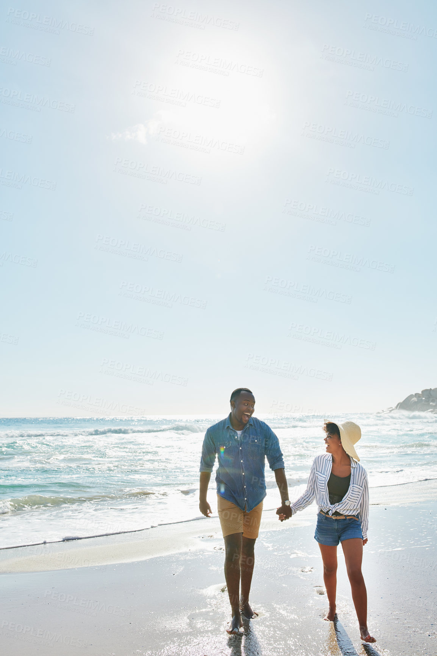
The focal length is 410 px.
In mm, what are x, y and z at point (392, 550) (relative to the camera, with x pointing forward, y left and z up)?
(5359, -2253, -2869)

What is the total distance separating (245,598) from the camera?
3.64m

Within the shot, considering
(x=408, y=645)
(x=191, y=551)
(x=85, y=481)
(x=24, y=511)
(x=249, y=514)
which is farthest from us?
(x=85, y=481)

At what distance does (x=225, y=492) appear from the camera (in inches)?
144

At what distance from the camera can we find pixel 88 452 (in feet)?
72.7

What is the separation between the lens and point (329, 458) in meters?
3.51

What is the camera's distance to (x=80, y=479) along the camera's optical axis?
12688 millimetres

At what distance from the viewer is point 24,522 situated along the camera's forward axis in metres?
7.80

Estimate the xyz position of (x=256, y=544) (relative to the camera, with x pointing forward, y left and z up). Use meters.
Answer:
(5.87, -0.53, -3.07)

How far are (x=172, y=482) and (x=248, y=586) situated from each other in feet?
29.3

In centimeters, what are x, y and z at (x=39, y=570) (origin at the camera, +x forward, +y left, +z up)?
(518, 224, -302)

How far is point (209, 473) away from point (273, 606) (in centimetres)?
130

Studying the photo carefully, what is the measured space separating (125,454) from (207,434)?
18.2m

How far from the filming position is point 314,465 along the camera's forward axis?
362cm

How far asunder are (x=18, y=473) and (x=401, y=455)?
16027 millimetres

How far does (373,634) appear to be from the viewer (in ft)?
10.5

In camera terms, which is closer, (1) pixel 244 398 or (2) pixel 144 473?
(1) pixel 244 398

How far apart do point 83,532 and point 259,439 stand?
15.8 feet

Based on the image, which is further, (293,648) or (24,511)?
(24,511)

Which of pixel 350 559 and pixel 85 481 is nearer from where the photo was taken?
pixel 350 559

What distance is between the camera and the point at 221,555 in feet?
18.0

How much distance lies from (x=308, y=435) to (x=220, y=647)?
112ft

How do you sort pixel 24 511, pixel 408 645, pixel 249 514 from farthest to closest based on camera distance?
pixel 24 511, pixel 249 514, pixel 408 645
